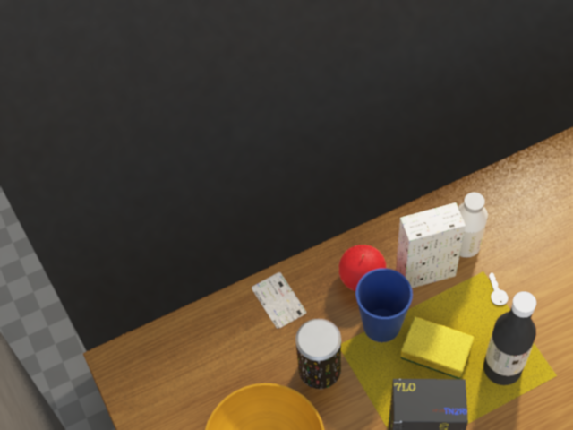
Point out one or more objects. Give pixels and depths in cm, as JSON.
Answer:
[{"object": "key", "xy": [498, 293], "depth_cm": 171.8}, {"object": "sponge", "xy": [437, 348], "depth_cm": 164.7}]

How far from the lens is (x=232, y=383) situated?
1.666 metres

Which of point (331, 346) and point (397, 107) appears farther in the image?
point (397, 107)

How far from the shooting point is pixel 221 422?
1.605 metres

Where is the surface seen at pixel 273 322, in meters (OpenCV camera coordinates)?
(-0.021, 0.170, 1.715)

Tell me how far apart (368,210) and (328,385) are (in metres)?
0.817

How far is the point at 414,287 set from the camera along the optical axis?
5.690 ft

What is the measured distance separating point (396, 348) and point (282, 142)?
51.4cm

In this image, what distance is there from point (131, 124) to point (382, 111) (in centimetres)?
55.6

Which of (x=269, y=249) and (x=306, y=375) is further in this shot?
(x=269, y=249)

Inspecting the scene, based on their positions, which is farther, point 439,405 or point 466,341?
point 466,341

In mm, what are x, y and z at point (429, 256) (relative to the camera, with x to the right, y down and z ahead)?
(219, 64, 1654)

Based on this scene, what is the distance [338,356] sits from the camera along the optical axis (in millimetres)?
1585

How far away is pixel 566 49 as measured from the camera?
88.21 inches

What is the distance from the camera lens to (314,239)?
239.6 cm

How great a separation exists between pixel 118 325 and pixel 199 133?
598 millimetres

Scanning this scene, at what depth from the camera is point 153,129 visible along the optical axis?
180.3 centimetres

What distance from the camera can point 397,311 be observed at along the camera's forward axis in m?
1.690
